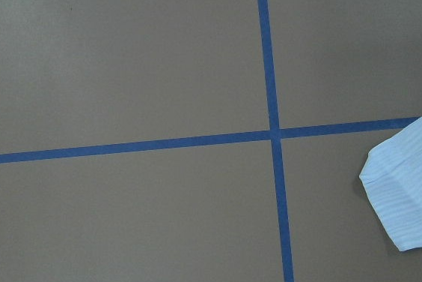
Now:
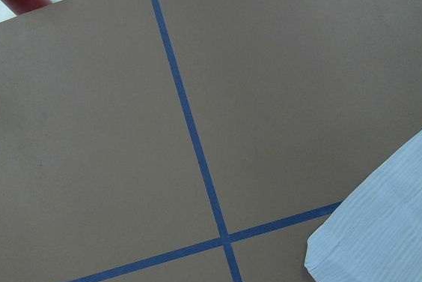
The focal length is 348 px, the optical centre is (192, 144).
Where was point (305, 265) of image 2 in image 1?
[361, 176]
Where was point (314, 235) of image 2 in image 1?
[379, 147]
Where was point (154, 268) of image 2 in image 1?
[188, 149]
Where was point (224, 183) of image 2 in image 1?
[287, 70]
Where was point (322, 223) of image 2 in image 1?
[390, 137]
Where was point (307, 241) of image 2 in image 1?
[368, 152]
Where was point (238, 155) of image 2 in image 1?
[311, 41]
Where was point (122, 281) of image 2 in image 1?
[150, 157]
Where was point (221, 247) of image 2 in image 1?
[269, 141]
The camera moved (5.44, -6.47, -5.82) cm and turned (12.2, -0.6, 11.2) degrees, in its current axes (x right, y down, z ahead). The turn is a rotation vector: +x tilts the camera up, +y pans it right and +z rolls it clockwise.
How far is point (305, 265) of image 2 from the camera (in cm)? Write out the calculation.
Match in image 1: (361, 176)
Lens distortion: small
Without the rotation = (361, 176) rotated by (-12.2, 0.6, -11.2) degrees = (382, 217)
Disparity in x = 382 - 305 = 77 px
Pixels from centre = 382 - 192 = 190 px
Depth = (focal length × move right - pixels from centre × move ahead) / disparity = (348 × 5.44 - 190 × (-5.82)) / 77 = (1893.12 - (-1105.8)) / 77 = 2998.92 / 77 = 38.9 cm
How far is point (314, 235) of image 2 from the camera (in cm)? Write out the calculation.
Match in image 1: (379, 147)
Lens distortion: small
Without the rotation = (379, 147) rotated by (-12.2, 0.6, -11.2) degrees = (391, 184)
Disparity in x = 391 - 314 = 77 px
Pixels from centre = 391 - 192 = 199 px
Depth = (focal length × move right - pixels from centre × move ahead) / disparity = (348 × 5.44 - 199 × (-5.82)) / 77 = (1893.12 - (-1158.18)) / 77 = 3051.3 / 77 = 39.6 cm
